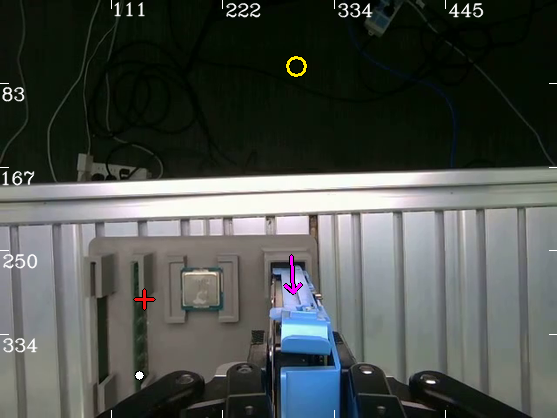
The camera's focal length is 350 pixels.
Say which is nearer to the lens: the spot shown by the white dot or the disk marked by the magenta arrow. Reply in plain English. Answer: It looks like the disk marked by the magenta arrow is nearer.
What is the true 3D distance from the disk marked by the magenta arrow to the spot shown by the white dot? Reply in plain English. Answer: About 189 mm.
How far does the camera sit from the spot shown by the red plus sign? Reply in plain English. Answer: Close to 304 mm.
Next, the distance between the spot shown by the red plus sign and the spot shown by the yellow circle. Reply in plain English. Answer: They're about 1025 mm apart.
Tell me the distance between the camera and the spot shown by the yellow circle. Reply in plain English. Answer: It's about 1141 mm away.
